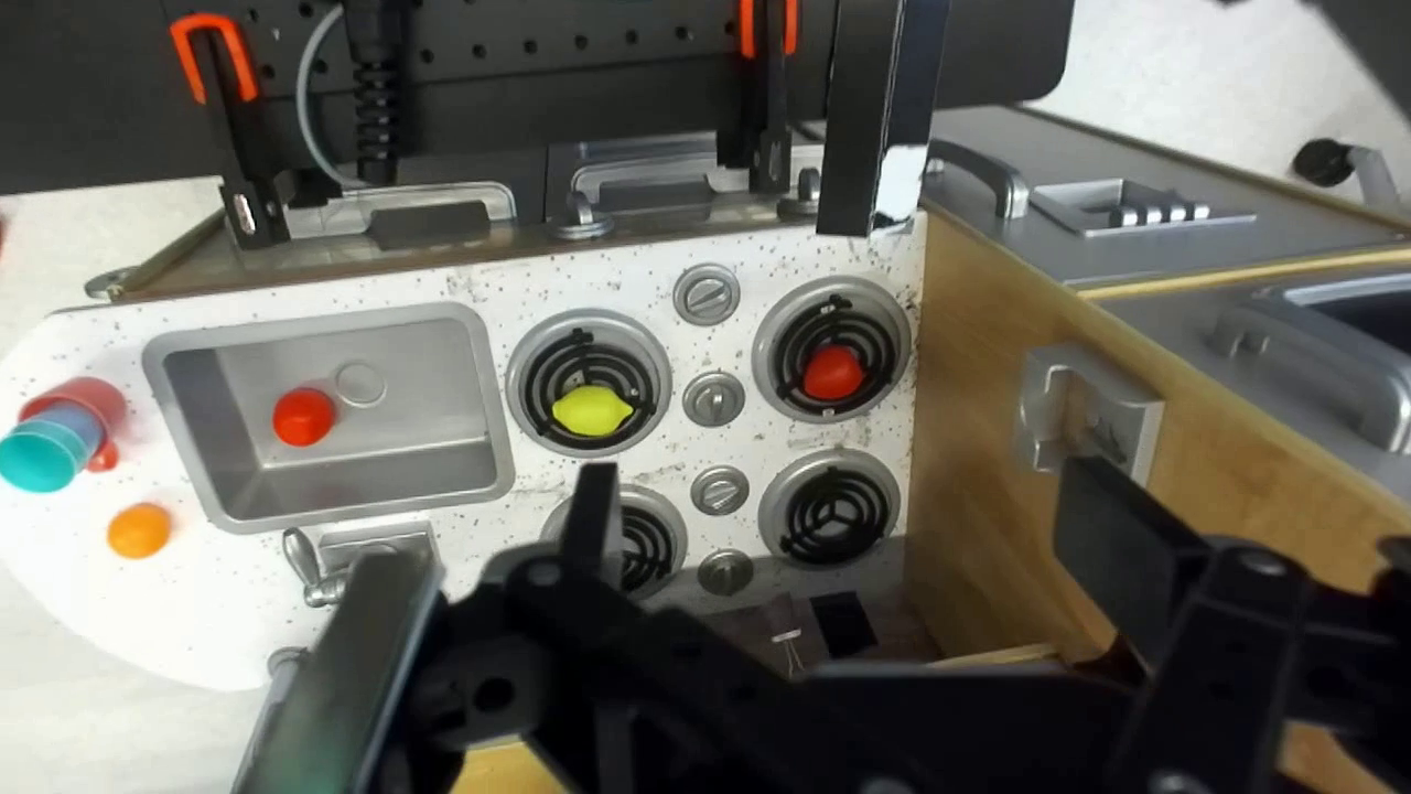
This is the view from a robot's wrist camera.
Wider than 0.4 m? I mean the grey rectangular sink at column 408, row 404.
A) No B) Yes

A)

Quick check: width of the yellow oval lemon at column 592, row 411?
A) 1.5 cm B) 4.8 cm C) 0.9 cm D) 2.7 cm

B)

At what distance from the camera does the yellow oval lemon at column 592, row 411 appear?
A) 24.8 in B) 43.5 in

A)

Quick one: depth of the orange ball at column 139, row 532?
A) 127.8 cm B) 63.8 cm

B)

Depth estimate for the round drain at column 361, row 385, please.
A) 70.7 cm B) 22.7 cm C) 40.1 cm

A)

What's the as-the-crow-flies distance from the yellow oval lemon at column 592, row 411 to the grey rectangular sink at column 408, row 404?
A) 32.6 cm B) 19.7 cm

B)

